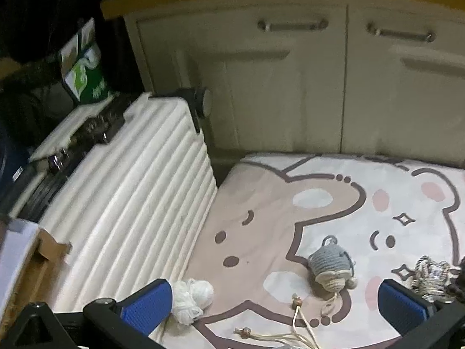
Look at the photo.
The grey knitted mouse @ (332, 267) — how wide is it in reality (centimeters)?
5.1 cm
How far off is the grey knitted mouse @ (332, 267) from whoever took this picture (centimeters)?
37.6 cm
